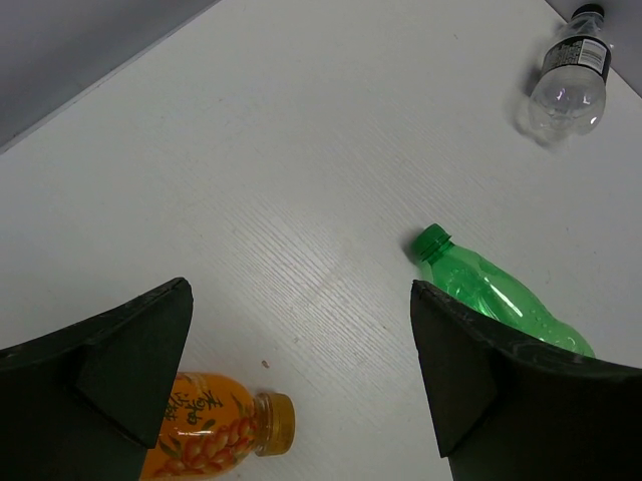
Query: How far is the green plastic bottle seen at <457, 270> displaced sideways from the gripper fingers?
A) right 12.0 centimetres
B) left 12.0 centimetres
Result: A
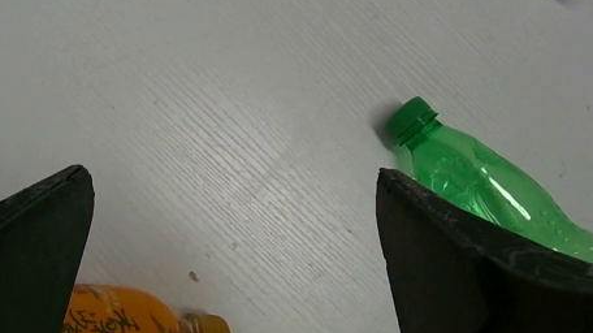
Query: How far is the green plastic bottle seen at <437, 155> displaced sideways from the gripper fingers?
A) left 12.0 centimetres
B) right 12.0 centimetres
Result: B
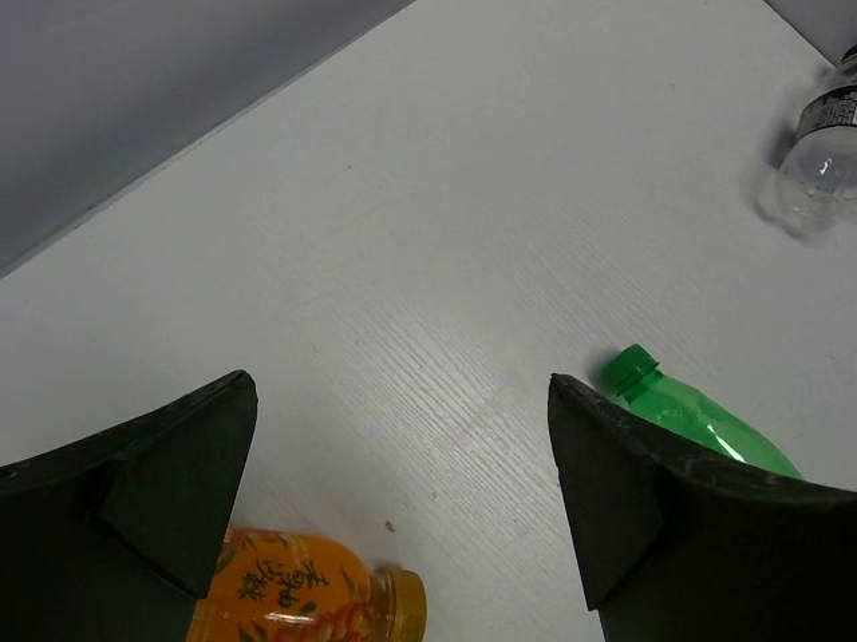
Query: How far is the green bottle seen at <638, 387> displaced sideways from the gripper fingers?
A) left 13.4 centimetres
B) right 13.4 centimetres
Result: B
